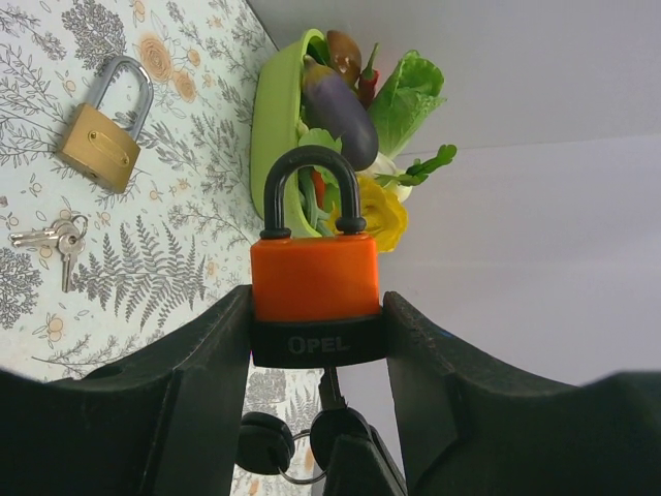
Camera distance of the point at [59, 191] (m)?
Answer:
0.289 m.
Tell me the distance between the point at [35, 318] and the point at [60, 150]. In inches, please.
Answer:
4.6 in.
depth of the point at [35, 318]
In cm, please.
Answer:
27.3 cm.
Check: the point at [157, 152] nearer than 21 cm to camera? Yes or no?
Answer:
No.
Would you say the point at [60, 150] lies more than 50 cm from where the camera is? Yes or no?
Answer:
No.
